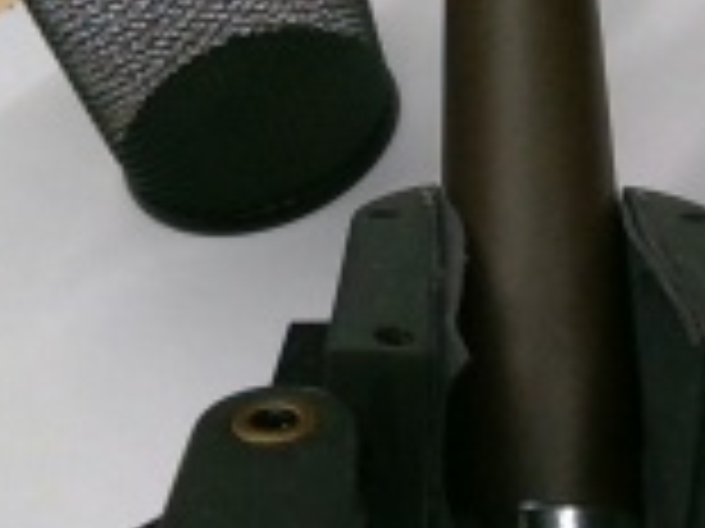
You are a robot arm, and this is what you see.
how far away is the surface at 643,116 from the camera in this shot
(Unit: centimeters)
26.2 centimeters.
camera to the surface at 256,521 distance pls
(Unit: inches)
2.5 inches.
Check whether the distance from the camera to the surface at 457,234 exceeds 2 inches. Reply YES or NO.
YES.
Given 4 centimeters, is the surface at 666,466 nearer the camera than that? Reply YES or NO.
NO.
